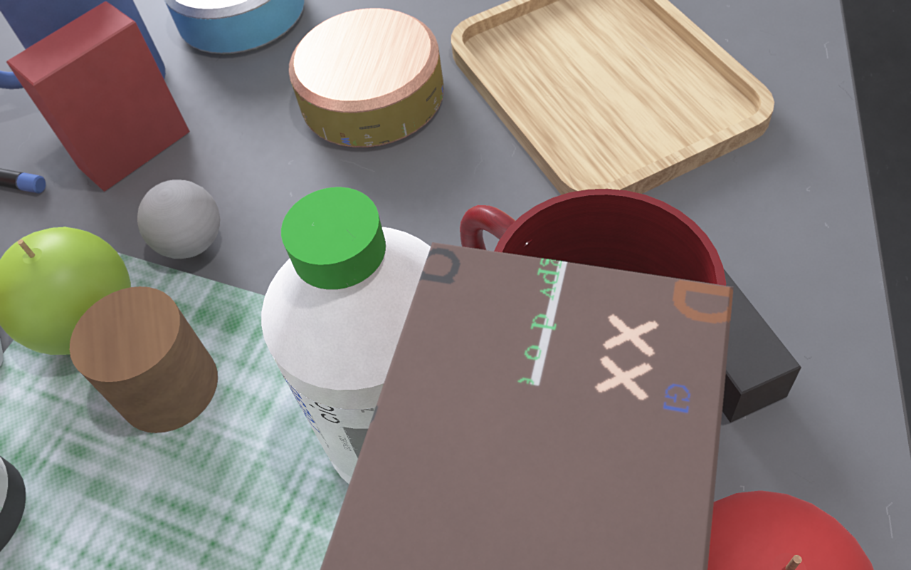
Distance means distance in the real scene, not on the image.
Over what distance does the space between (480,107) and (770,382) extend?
9.10 inches

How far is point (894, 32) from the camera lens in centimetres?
181.2

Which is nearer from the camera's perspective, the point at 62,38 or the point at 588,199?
the point at 588,199

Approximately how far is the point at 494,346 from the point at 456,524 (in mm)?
34

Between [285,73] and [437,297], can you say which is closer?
[437,297]

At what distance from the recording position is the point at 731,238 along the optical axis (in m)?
0.410

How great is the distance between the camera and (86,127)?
44.0cm

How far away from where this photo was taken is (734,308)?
0.356 meters

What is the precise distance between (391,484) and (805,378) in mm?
274

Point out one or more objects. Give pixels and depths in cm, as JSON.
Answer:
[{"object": "tray", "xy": [610, 89], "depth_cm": 47.4}, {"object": "box", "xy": [101, 94], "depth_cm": 43.6}]

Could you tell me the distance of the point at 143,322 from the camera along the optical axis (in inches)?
13.86

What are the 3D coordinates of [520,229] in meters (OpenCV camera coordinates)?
(0.024, -0.021, 0.310)

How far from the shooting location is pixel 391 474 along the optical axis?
5.68 inches

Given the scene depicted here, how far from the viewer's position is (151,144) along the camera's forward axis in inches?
18.75

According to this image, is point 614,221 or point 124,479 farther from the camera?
point 124,479

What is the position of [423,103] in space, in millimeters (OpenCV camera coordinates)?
(-17, -100, 460)

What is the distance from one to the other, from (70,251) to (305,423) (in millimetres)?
131

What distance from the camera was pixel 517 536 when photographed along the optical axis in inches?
5.35
